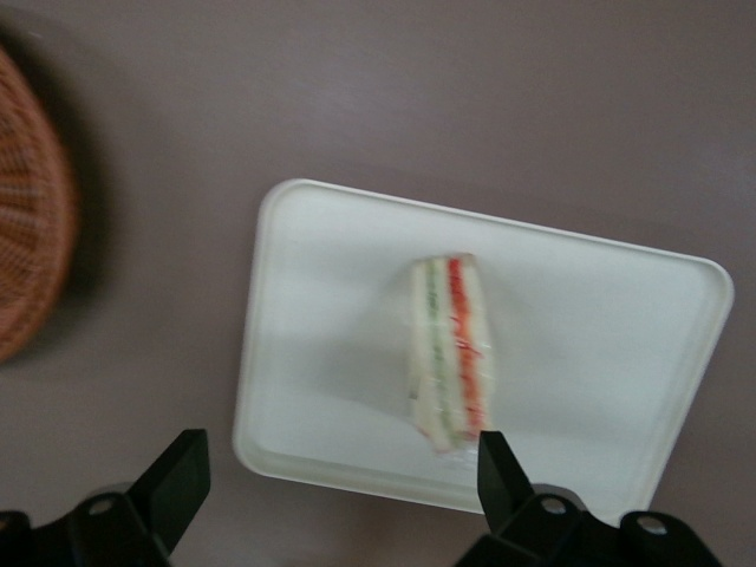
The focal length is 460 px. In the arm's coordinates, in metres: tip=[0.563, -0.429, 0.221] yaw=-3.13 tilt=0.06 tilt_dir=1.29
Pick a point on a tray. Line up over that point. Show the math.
Tray: pixel (353, 285)
Where the gripper would land: (369, 293)
Offset right in the picture ≈ -0.013 m
Offset up in the picture ≈ 0.007 m
Picture right, in the arm's axes = (cos(yaw), sin(yaw)) = (cos(-3.13), sin(-3.13)) = (-1.000, -0.012)
Picture up, in the arm's axes = (-sin(yaw), cos(yaw)) = (0.012, -1.000)
Move = offset right × picture right + offset up × picture up = -0.013 × (-1.000, -0.012) + 0.007 × (0.012, -1.000) = (0.013, -0.007) m
Goal = tip + move = (0.563, -0.429) + (0.013, -0.007) = (0.576, -0.436) m
Length of the move = √(0.013² + (-0.007)²) = 0.015 m
Lined up before moving (within 0.02 m)? 0.015 < 0.02, so yes
